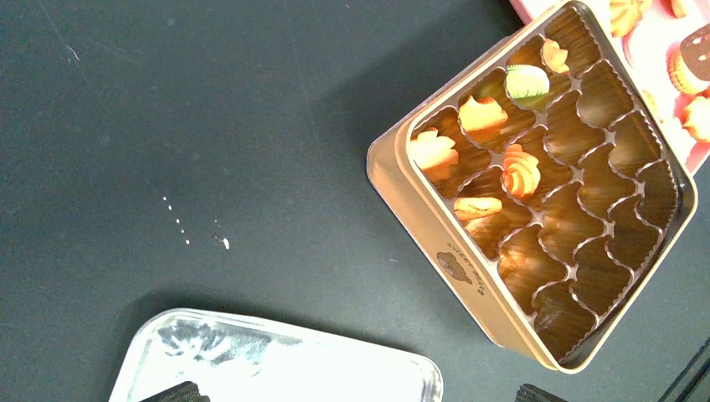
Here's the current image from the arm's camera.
- To put the green cookie at (526, 79) dead centre, is aiming the camera a bit more to the left the correct fix?
- No.
- Is the green cookie at (526, 79)'s pixel x-coordinate greater than half the image width?
- Yes.
